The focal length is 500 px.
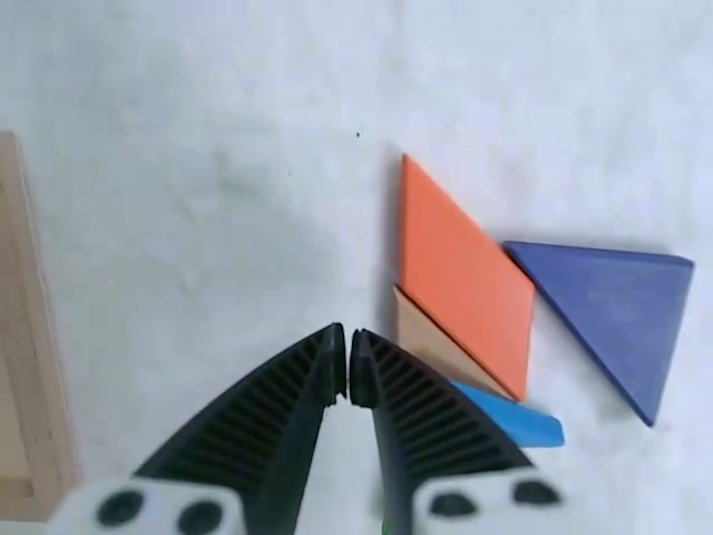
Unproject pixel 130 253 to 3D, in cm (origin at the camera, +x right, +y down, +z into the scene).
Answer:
(-6.6, -0.4, 14.0)

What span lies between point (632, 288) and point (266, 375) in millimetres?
93

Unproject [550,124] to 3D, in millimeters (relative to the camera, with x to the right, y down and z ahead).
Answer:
(45, -36, 125)

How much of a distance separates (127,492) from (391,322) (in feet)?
0.270

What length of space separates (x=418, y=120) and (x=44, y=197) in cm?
10.2

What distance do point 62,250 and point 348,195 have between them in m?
0.081

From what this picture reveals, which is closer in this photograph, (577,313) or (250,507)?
(250,507)

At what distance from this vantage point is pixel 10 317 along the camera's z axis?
145 mm

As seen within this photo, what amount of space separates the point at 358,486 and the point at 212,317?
0.232ft

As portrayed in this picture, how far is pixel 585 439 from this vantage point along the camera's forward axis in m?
0.151

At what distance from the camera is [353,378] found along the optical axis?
11.5 centimetres

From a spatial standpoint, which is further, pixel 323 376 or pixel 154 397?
pixel 154 397

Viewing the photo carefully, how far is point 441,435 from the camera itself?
0.090 m

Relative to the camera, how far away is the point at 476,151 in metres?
0.128

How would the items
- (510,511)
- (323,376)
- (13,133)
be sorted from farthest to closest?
(13,133)
(323,376)
(510,511)

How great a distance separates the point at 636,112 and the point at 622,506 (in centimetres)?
11.9

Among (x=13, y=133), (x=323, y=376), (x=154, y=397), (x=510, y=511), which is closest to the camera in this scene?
(x=510, y=511)

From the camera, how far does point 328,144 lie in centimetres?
12.9

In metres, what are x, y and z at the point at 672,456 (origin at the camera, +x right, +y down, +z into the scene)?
(0.091, 0.057, 0.151)

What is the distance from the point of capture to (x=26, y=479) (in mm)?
161

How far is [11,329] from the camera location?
0.480 feet

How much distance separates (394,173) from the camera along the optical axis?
0.130 m

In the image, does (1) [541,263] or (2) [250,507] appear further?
(1) [541,263]
